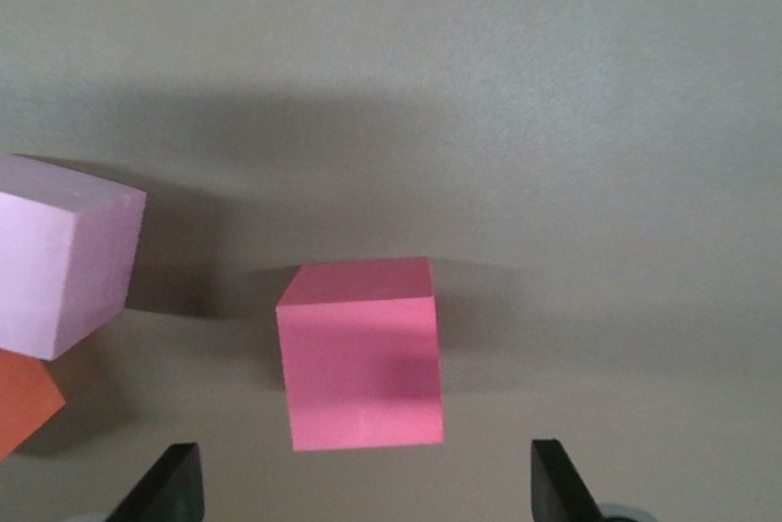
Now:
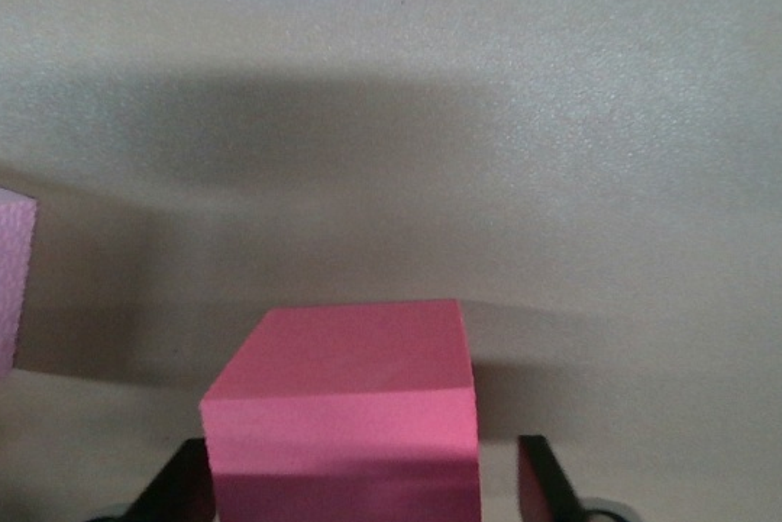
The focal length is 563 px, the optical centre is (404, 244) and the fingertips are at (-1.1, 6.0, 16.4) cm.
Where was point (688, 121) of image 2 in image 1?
[574, 139]
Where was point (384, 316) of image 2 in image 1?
[380, 266]
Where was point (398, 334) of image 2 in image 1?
[389, 274]
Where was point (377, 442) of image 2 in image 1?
[380, 327]
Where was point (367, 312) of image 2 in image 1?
[368, 264]
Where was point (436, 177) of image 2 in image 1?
[412, 175]
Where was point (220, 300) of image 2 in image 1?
[268, 259]
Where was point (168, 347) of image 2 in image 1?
[233, 292]
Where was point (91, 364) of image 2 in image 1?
[179, 304]
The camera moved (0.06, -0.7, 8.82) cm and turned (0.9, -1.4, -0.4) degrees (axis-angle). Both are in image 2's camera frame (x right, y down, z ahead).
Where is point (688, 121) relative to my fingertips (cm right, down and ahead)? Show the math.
Match in image 1: (574, 139)
Lens distortion: small
With the camera's turn undone = (574, 139) rotated by (-0.9, 1.4, 0.4) degrees = (589, 149)
Parallax in x = 589 − 688 = -99 px
Pixels from centre = 589 − 404 = 185 px
Depth = (focal length × move right − pixels from centre × move ahead) / parallax = (563 × 0.06 − 185 × 8.82) / (-99) = (33.78 − 1631.7) / (-99) = -1597.92 / (-99) = 16.1 cm
Right of the camera = (x − centre x) × depth / focal length = (688 − 404) × 16.1 / 563 = 8.1 cm
Down from the camera = (y − centre y) × depth / focal length = (121 − 244) × 16.1 / 563 = -3.5 cm
Offset = (right, down, depth) − fingertips = (8.1, -3.5, 16.1) − (-1.1, 6.0, 16.4) = (9.2, -9.5, -0.3) cm
Between the fingers? no
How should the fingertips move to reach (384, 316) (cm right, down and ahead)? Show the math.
Match in image 1: (380, 266)
Lens distortion: small
With the camera's turn undone = (380, 266) rotated by (-0.9, 1.4, 0.4) degrees = (394, 275)
Parallax in y = 275 − 316 = -41 px
Pixels from centre = 275 − 244 = 31 px
Depth = (focal length × move down − pixels from centre × move ahead) / parallax = (563 × (-0.7) − 31 × 8.82) / (-41) = (-394.1 − 273.42) / (-41) = -667.52 / (-41) = 16.3 cm
Right of the camera = (x − centre x) × depth / focal length = (384 − 404) × 16.3 / 563 = -0.6 cm
Down from the camera = (y − centre y) × depth / focal length = (316 − 244) × 16.3 / 563 = 2.1 cm
Offset = (right, down, depth) − fingertips = (-0.6, 2.1, 16.3) − (-1.1, 6.0, 16.4) = (0.5, -3.9, -0.1) cm
Between the fingers? no
